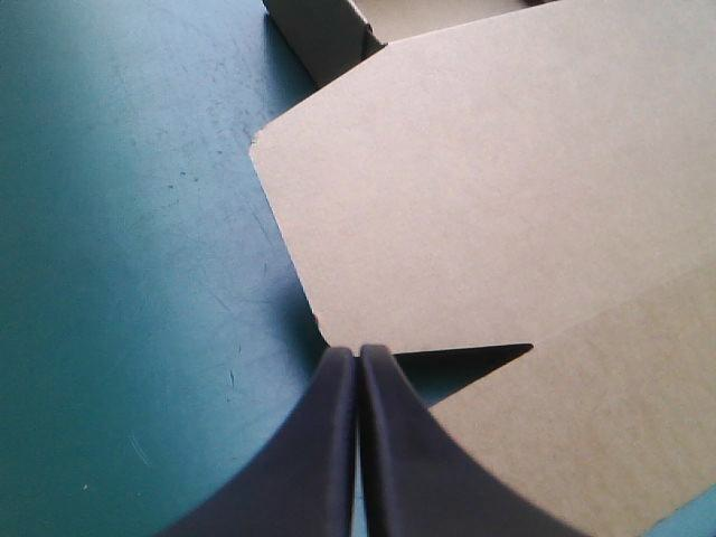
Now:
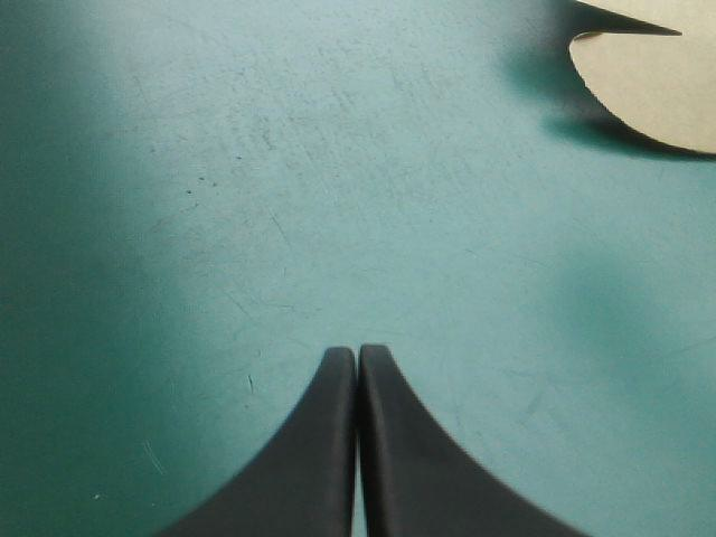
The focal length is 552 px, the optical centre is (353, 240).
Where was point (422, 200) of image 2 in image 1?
hidden
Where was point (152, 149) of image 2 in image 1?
[134, 142]
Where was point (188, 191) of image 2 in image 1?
[170, 186]
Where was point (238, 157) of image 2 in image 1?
[220, 151]
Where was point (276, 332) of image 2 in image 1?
[257, 328]
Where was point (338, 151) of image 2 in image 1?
hidden
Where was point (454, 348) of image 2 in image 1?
hidden
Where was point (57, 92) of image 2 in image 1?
[37, 82]
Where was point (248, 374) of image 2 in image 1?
[230, 368]
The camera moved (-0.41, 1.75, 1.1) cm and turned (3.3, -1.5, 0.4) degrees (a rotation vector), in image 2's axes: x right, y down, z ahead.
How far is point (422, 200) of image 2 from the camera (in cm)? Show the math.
In image 1: hidden, so can't triangulate
Depth by eye ≈ 35.9 cm
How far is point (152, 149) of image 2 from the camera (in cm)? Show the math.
In image 1: (134, 142)
Lens distortion: small
Corrected for the turn = (134, 142) rotated by (-3.3, 1.5, -0.4) degrees = (152, 177)
Shift in y = 177 − 149 = 28 px
Pixels from centre = 177 − 240 = -63 px
Depth = (focal length × move down − pixels from centre × move ahead) / shift = (552 × 1.75 − (-63) × 1.1) / 28 = (966 − (-69.3)) / 28 = 1035.3 / 28 = 37.0 cm
